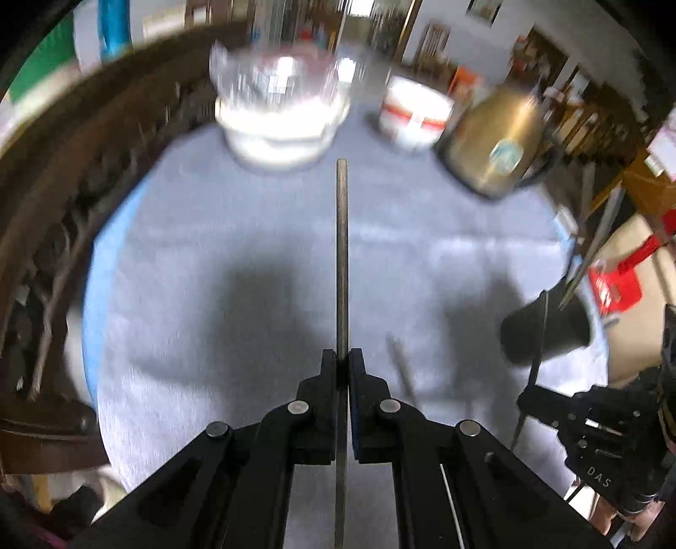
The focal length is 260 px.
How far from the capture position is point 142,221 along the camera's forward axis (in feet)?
0.853

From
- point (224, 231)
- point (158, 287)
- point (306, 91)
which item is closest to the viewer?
point (306, 91)

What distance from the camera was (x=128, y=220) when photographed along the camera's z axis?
0.258m

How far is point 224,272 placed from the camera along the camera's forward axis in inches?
10.14

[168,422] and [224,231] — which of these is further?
[224,231]

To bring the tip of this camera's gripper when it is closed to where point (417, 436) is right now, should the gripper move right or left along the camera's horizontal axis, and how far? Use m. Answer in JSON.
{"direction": "right", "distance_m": 0.024}

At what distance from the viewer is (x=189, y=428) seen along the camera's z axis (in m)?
0.183

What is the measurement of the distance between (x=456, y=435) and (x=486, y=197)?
1.583 feet

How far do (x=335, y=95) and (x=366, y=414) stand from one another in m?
0.295

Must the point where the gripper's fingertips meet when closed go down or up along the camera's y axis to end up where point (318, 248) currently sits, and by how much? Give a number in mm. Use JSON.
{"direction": "up", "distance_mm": 82}

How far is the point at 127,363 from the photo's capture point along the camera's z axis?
19.1cm

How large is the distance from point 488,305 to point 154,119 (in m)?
0.544

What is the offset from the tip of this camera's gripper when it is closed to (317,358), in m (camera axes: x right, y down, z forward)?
(-0.018, 0.029, 0.107)

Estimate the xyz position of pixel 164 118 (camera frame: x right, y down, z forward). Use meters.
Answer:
(-0.268, -0.266, 0.269)

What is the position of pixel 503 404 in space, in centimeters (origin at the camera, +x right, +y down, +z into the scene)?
(20.3, 13.9, 24.5)

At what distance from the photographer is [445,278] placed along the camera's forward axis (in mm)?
307

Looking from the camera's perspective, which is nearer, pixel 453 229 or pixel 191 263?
pixel 191 263

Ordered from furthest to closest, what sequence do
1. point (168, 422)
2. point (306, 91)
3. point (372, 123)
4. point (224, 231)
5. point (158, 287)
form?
1. point (372, 123)
2. point (224, 231)
3. point (158, 287)
4. point (306, 91)
5. point (168, 422)

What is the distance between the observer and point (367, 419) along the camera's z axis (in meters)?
0.075

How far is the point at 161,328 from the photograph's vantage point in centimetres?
21.6

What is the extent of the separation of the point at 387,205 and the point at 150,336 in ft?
1.098

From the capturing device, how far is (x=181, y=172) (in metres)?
0.307

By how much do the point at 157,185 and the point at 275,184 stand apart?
181 mm

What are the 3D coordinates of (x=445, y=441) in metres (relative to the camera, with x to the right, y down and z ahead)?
(0.034, 0.047, 0.066)

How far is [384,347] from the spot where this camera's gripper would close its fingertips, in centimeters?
13.4

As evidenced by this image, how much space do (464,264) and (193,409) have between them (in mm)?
363

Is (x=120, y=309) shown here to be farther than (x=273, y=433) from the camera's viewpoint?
Yes
